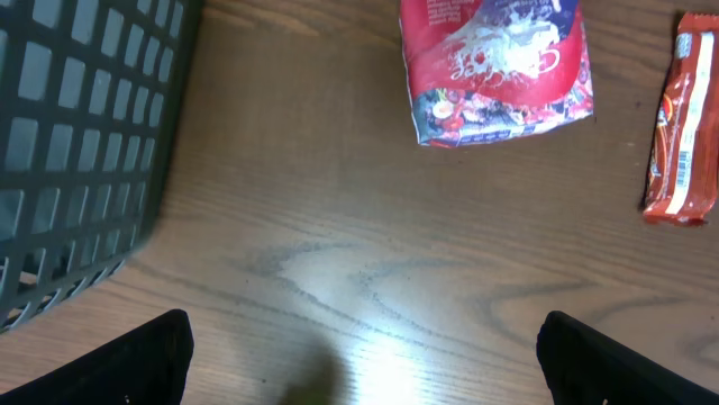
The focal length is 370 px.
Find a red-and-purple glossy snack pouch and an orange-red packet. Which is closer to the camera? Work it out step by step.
Red-and-purple glossy snack pouch: pixel (498, 56), depth ≈ 26.2 cm
Orange-red packet: pixel (680, 197), depth ≈ 31.2 cm
Comparison: 26.2 < 31.2
Answer: red-and-purple glossy snack pouch
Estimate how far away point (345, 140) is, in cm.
33.5
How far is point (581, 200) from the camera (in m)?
0.326
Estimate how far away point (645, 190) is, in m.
0.322
